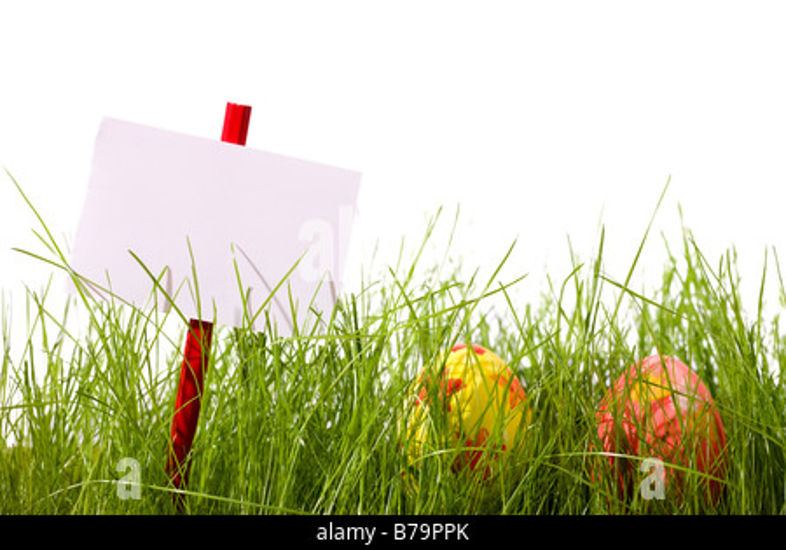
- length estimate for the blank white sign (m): 0.087
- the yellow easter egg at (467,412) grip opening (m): 0.043
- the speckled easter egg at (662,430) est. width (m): 0.047
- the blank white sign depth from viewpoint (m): 0.537
